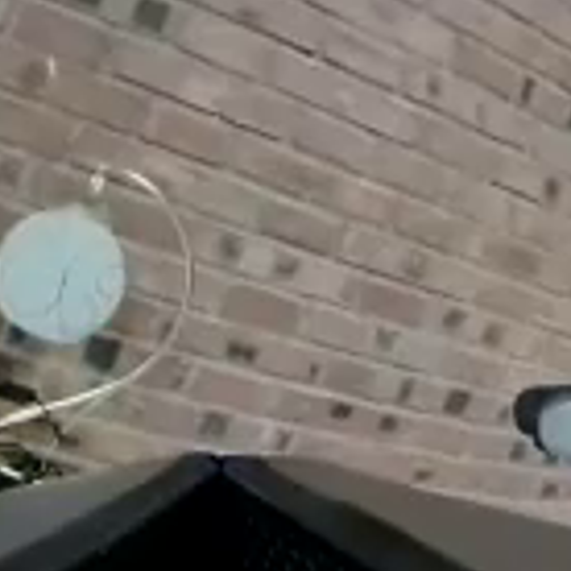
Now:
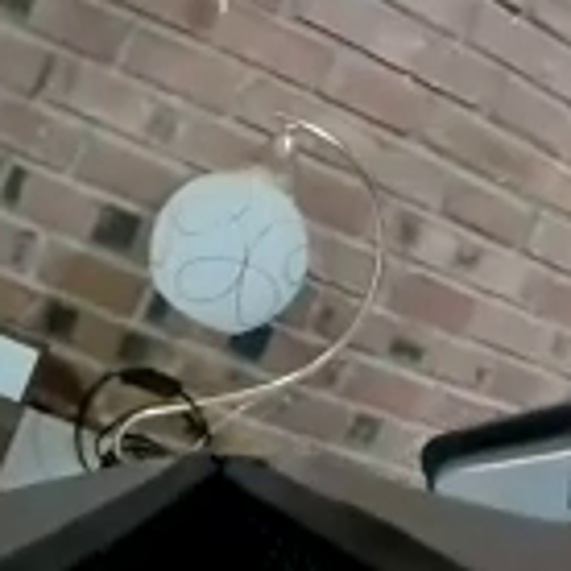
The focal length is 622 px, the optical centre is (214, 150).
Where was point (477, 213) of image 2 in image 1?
[290, 228]
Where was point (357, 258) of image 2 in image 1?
[183, 275]
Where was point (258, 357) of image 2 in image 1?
[110, 367]
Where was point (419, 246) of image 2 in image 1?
[241, 260]
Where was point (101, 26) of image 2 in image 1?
out of view
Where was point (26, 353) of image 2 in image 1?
out of view
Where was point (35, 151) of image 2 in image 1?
out of view
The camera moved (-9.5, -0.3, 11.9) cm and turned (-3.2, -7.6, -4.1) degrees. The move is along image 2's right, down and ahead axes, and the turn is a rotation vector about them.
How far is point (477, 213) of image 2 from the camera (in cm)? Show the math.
Same point in image 1: (290, 228)
Lens distortion: too large to triangulate
Depth ≈ 65.8 cm
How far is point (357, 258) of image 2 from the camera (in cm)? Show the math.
Same point in image 1: (183, 275)
Lens distortion: small
With the camera's turn undone = (183, 275) rotated by (3.2, 7.6, 4.1) degrees = (258, 240)
Disparity in x = 258 - 357 = -99 px
Pixels from centre = 258 - 214 = 44 px
Depth = (focal length · move right - pixels from centre · move ahead) / disparity = (622 · (-9.5) - 44 · 11.9) / (-99) = (-5909 - 523.6) / (-99) = -6432.6 / (-99) = 65.0 cm
